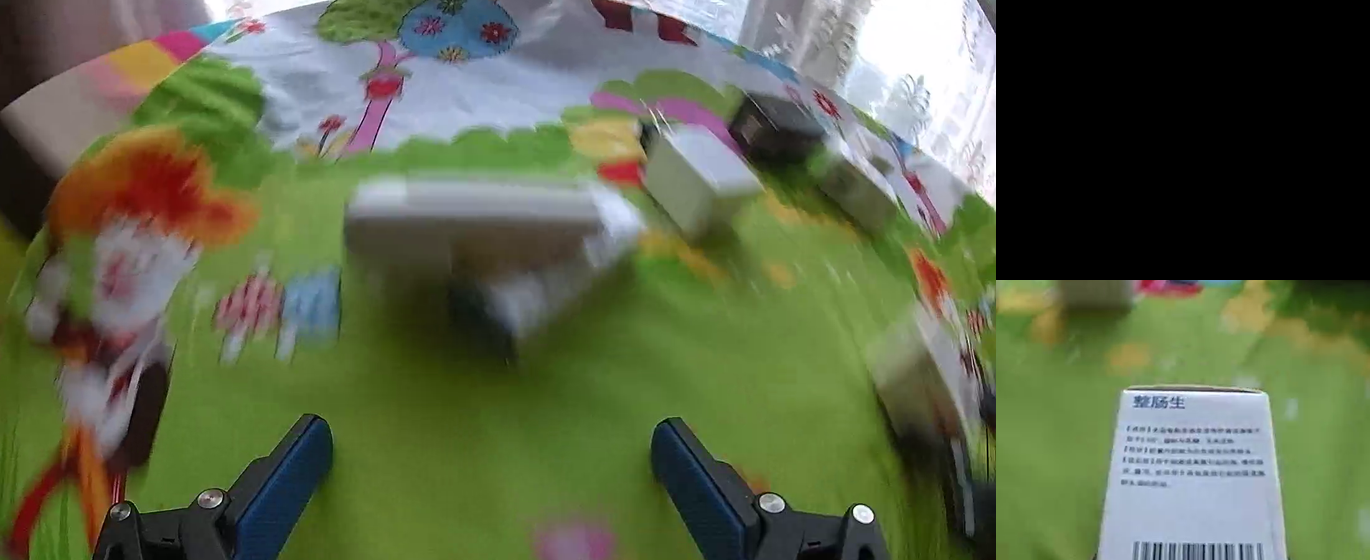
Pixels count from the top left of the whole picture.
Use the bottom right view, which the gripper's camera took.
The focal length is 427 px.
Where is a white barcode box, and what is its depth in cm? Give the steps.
Pixel: (1192, 523)
Edges: (1100, 525), (1284, 525)
Span in the image = 1284 − 1100 = 184 px
Actual span ≈ 3.9 cm
Distance = focal length × actual span / span in the image = 427 × 3.9 / 184 = 9.1 cm
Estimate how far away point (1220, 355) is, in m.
0.187
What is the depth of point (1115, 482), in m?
0.093
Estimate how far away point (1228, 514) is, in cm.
8.8
